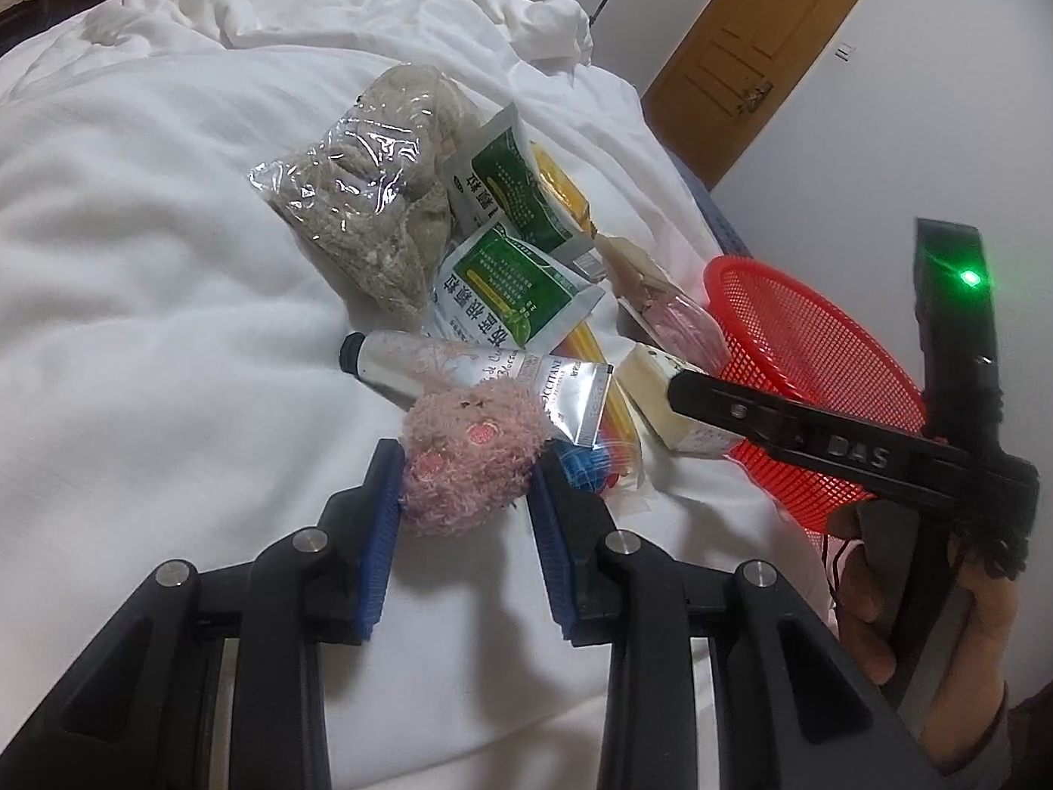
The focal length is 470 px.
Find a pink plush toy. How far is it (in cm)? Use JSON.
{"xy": [472, 444], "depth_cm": 11.2}
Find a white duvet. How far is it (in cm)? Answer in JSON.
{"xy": [106, 383], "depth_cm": 10.4}
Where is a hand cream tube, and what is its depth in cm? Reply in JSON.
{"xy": [401, 362], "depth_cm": 17.3}
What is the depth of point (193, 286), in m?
0.143
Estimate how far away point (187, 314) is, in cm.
13.7
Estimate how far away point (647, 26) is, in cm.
201.4
